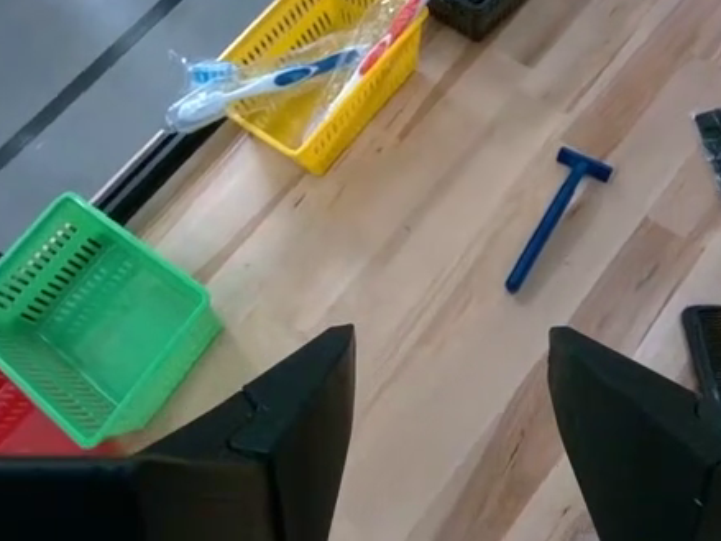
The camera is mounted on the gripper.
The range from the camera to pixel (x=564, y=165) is 14.8in.
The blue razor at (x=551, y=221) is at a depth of 13.9in.
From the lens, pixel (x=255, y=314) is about 15.3in away.
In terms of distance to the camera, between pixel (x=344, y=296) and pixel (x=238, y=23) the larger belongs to pixel (x=238, y=23).
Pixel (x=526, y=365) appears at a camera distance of 13.1in.
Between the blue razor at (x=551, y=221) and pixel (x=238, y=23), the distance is 63.7in.
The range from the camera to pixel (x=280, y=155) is 17.1in.
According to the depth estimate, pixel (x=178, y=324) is 15.6in from the camera.
